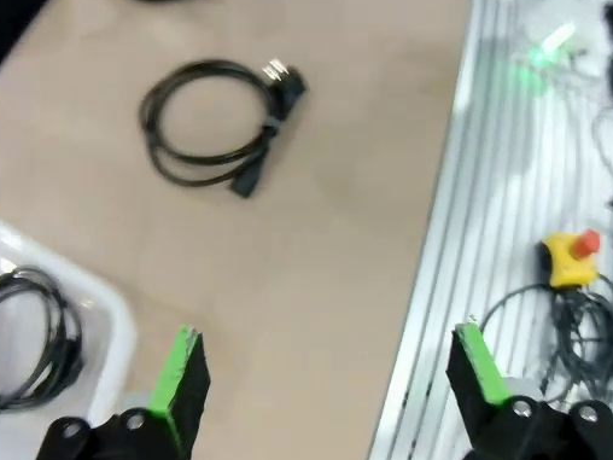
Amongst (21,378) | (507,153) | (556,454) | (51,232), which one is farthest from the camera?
(507,153)

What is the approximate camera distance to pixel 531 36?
0.744 meters

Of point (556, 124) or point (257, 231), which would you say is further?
point (556, 124)

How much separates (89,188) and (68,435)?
0.414 m

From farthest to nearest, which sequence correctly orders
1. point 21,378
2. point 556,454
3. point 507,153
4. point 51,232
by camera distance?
point 507,153 → point 51,232 → point 21,378 → point 556,454

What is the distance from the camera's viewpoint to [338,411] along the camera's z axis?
1.342ft

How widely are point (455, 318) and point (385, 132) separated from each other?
0.950 ft

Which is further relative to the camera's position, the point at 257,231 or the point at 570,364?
the point at 570,364

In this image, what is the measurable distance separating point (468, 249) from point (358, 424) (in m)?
0.337

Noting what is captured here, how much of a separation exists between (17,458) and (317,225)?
15.74 inches

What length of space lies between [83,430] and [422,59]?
0.565 metres

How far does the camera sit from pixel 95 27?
0.503m

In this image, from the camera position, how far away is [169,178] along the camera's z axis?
1.490 feet

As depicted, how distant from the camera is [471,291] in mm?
612

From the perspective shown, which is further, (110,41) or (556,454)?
(110,41)

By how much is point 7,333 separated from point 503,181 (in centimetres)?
73.1

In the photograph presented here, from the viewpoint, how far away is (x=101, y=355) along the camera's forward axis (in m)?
0.393

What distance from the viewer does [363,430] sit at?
0.406 meters

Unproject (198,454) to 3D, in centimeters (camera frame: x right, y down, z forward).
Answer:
(-10.8, 22.0, 38.3)

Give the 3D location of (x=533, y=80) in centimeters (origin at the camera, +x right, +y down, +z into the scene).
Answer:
(44.2, -29.3, 74.0)

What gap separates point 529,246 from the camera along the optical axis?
2.104 ft

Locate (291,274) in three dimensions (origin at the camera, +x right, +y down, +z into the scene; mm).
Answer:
(-15, 45, 442)

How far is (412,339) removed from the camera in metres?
0.585
